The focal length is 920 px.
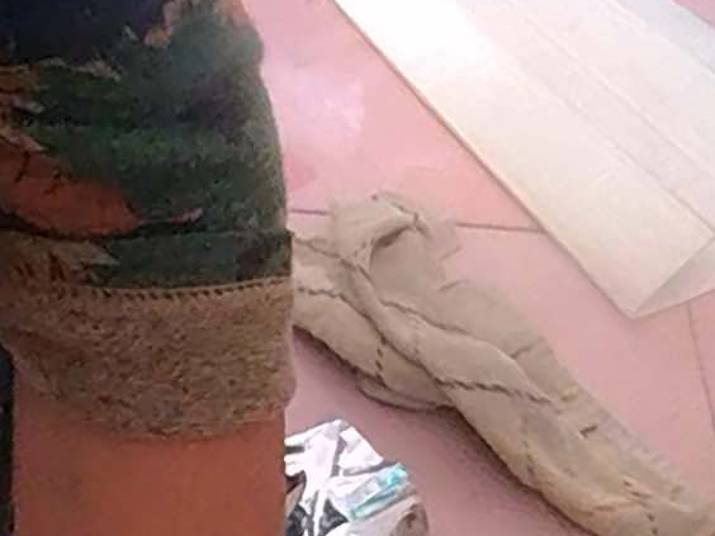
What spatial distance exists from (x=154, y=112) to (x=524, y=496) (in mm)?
388

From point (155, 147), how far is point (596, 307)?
18.91 inches

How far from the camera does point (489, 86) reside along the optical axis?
29.03 inches

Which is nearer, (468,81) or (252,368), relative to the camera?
(252,368)

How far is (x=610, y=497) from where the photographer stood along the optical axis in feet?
1.62

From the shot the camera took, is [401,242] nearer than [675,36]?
Yes

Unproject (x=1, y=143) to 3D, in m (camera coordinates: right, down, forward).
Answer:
(-0.071, -0.025, 0.187)

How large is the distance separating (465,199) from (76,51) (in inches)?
21.09

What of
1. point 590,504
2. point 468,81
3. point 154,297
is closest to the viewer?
point 154,297

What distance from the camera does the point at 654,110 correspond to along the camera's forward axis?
75.8 cm

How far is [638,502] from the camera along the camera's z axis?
1.624 ft

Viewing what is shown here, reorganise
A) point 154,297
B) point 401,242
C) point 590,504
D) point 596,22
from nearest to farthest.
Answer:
1. point 154,297
2. point 590,504
3. point 401,242
4. point 596,22

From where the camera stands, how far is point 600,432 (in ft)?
1.79

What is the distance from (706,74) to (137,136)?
0.70 m

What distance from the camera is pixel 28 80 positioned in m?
0.18

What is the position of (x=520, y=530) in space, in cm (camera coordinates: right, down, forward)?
(9.0, 14.4, 50.7)

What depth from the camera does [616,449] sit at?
21.13 inches

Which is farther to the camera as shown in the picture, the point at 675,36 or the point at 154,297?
the point at 675,36

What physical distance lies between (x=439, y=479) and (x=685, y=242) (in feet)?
0.77

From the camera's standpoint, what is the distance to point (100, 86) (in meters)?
0.18

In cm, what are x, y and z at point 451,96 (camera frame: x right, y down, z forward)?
(7.6, -13.9, 73.5)

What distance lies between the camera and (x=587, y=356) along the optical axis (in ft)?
2.00

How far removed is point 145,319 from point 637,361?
1.513ft
